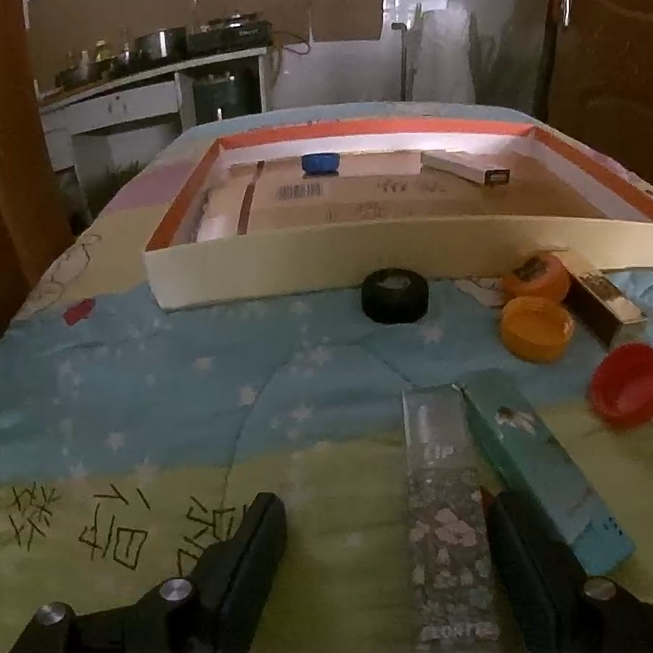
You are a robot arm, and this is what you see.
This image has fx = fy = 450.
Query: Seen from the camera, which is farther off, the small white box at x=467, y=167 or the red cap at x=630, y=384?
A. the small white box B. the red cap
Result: A
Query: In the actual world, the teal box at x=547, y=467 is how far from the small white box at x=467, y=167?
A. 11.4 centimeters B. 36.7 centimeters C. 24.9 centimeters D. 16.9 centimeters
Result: C
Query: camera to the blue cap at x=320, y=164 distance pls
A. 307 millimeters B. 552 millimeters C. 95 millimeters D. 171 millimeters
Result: A
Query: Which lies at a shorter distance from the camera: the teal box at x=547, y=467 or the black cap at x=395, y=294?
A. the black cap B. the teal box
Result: B
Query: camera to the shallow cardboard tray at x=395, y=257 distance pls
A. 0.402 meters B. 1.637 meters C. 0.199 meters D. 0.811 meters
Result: C
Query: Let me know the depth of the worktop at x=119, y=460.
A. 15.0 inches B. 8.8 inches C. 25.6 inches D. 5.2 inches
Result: D
